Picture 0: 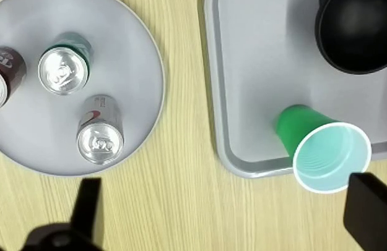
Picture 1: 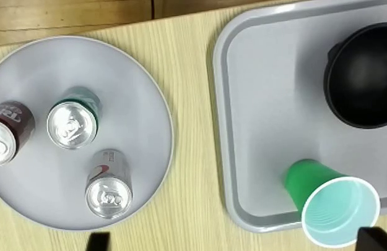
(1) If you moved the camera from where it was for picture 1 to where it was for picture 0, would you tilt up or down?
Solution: Down
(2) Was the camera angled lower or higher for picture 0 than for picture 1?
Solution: Lower
